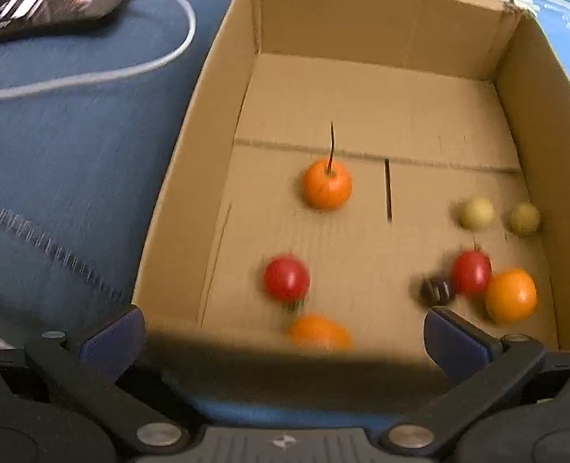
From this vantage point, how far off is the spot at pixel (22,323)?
The camera is separated from the spot at pixel (22,323) by 19.6 cm.
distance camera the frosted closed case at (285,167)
There isn't a frosted closed case in this view.
